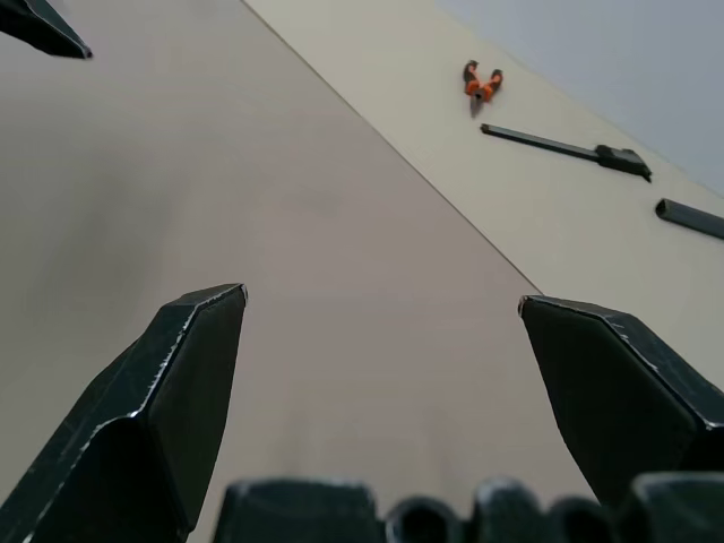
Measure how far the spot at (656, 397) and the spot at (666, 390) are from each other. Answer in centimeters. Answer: 0.2 centimeters
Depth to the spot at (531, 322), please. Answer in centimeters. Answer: 9.8 centimeters
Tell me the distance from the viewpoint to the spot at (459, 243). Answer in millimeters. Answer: 385 millimeters
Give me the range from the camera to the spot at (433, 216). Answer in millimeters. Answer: 405 millimeters
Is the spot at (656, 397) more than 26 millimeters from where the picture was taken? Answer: yes
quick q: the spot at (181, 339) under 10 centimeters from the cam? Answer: yes
